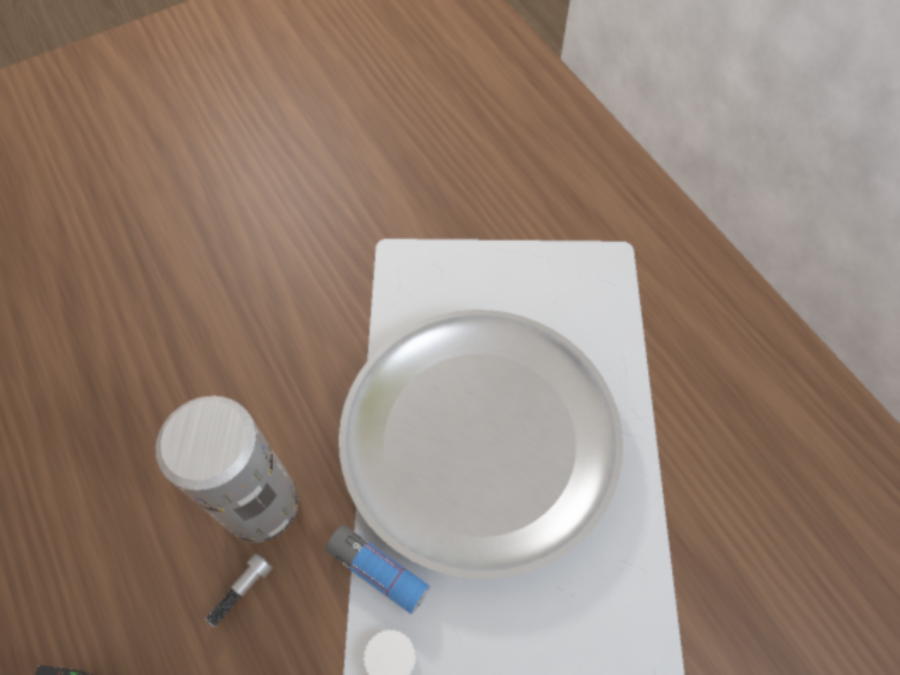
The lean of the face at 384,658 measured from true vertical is 90°.
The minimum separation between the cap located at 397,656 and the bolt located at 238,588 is 81 mm.
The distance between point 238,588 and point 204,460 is 130 mm.
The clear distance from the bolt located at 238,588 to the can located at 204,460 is 8 mm.
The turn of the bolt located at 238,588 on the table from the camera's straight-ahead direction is 38°.
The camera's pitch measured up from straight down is 28°.
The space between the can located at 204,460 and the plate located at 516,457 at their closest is 34 mm.
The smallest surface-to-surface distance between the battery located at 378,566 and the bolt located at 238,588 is 36 mm.
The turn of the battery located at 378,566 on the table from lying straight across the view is 34°.
